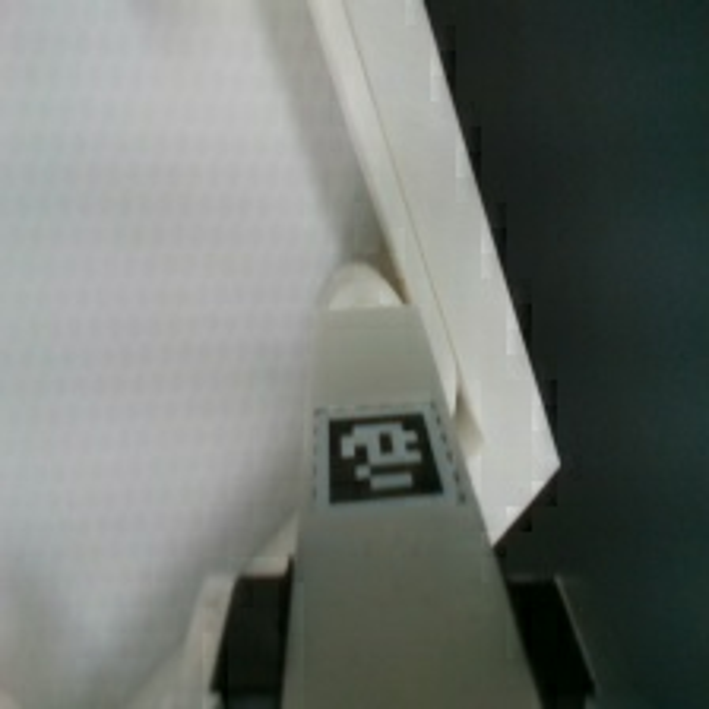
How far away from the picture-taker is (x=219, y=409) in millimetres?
181

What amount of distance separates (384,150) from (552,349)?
0.088 meters

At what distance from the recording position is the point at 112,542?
18.3cm

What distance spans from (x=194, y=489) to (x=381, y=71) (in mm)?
107

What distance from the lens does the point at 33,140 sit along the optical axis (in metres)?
0.164

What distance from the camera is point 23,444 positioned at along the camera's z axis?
175 millimetres

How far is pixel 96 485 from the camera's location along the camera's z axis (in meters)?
0.180

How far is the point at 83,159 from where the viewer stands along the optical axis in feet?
0.547

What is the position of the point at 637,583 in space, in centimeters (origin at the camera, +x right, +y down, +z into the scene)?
(11.7, 5.6, 21.1)

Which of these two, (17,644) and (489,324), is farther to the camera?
(17,644)

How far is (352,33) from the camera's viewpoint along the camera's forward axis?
0.472ft

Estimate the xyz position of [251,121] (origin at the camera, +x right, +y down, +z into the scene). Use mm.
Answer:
(-37, -43, 170)

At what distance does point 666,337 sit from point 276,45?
0.532 feet

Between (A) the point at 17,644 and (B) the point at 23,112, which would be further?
(A) the point at 17,644

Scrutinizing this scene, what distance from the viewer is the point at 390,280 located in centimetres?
17.7

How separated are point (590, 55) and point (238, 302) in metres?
0.137

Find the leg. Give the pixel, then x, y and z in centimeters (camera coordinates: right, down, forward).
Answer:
(362,289), at (0.1, -1.1, 16.7)

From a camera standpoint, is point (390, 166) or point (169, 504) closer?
point (390, 166)
